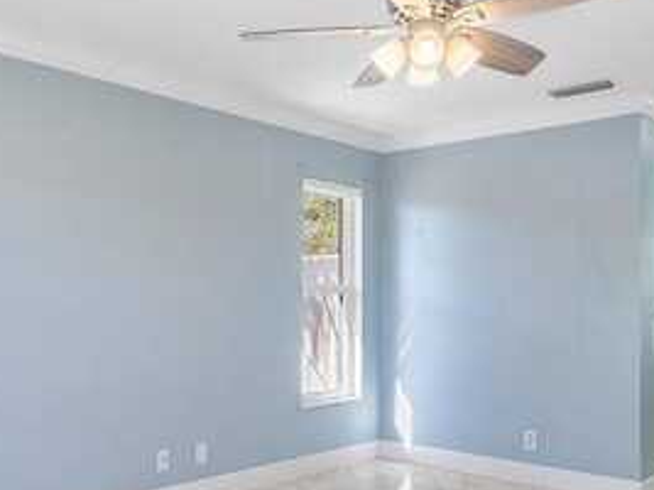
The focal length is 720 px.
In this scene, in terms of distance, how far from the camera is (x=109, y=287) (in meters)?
3.91

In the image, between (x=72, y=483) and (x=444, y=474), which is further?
(x=444, y=474)

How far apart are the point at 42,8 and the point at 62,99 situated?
23.9 inches

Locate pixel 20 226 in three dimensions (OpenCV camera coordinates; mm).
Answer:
(-1551, -87, 3559)

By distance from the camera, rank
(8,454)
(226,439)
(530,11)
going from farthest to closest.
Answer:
(226,439), (8,454), (530,11)

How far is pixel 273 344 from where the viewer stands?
4848 millimetres

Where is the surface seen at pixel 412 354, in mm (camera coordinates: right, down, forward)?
(658, 863, 5577)

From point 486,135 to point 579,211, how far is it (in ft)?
2.95

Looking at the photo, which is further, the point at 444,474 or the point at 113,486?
the point at 444,474

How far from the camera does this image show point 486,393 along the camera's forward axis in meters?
5.16

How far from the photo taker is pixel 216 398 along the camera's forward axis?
14.5 feet

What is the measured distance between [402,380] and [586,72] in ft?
8.69

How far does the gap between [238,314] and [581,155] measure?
2.51m

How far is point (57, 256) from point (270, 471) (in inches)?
81.7

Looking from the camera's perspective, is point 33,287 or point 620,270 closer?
point 33,287

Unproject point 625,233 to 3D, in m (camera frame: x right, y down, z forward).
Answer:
(1.90, -0.06, 4.69)

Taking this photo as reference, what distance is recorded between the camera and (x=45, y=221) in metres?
3.66

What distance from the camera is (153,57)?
3914 millimetres

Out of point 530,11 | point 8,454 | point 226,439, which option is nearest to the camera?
point 530,11

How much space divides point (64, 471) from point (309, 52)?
254 cm

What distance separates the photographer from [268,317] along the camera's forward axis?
15.8 feet

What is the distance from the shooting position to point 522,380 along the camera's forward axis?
16.4ft

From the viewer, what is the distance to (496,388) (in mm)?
5115
